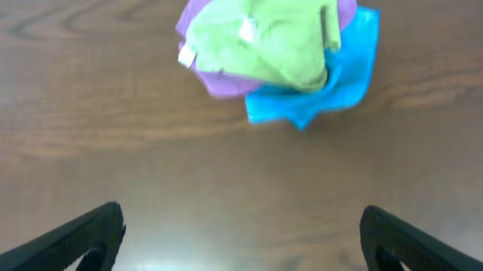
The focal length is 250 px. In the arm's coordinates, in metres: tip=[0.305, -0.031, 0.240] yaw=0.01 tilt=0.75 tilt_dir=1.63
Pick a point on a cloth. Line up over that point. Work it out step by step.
Cloth: at (275, 104)
Where the gripper would land: (248, 218)
Gap right in the image ≈ 0.042 m
Gap up in the image ≈ 0.157 m
Image right, in the arm's axes = (cos(yaw), sin(yaw)) = (cos(0.01), sin(0.01)) = (1.000, 0.010)
Image up, in the arm's axes = (-sin(yaw), cos(yaw)) = (-0.010, 1.000)
Move = gap right * image right + gap up * image up = 0.042 * (1.000, 0.010) + 0.157 * (-0.010, 1.000) = (0.040, 0.157) m
Target = tip + move = (0.305, -0.031) + (0.040, 0.157) = (0.345, 0.126) m
Distance to move = sqrt(0.040^2 + 0.157^2) = 0.162 m
Already lined up (within 0.02 m)? 0.162 >= 0.02, so no
